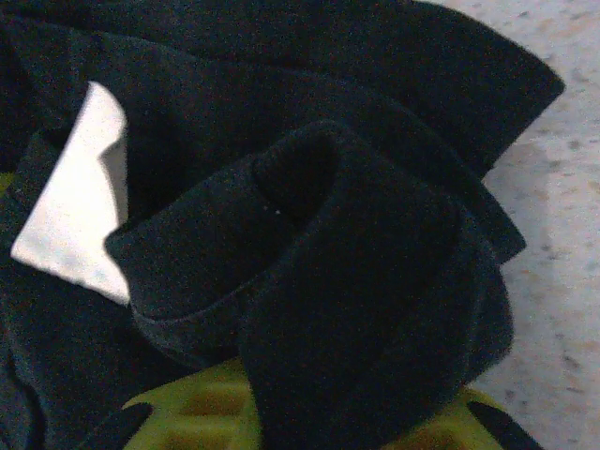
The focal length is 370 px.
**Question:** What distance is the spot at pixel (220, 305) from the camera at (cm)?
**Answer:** 6.9 cm.

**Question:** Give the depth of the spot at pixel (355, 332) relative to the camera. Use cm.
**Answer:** 5.5 cm.

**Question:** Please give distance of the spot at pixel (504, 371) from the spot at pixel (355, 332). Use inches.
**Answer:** 2.0 in.

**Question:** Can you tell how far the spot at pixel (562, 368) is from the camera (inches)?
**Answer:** 3.1 in.

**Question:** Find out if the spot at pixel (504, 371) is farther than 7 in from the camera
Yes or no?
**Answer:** No.

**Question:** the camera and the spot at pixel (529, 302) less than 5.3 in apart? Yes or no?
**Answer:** Yes.

